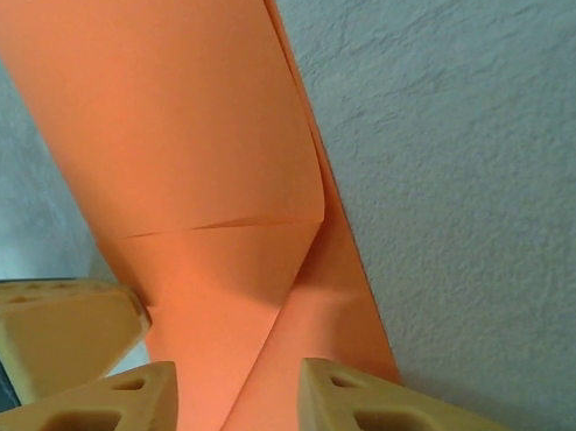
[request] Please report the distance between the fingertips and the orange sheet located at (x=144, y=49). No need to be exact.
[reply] 72 millimeters
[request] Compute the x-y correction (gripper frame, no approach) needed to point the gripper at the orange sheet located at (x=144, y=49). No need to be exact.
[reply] 21 millimeters left, 60 millimeters up
